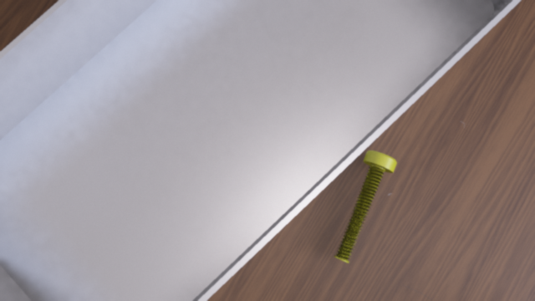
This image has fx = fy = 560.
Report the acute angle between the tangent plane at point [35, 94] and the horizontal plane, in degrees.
90
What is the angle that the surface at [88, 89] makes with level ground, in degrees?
0
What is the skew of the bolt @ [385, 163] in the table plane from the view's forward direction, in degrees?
22
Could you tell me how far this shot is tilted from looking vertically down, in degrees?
6
